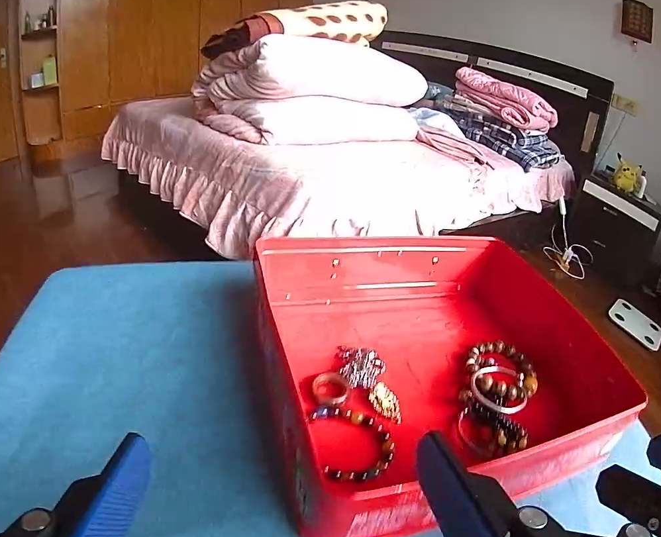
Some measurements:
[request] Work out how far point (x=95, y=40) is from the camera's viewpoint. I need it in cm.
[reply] 236.8
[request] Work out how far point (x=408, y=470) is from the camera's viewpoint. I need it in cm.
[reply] 23.0
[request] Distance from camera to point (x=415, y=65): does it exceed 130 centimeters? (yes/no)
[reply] Yes.
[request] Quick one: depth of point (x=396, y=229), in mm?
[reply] 1097
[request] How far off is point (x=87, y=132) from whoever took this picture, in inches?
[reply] 104.4
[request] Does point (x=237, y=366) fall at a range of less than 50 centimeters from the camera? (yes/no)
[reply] Yes.
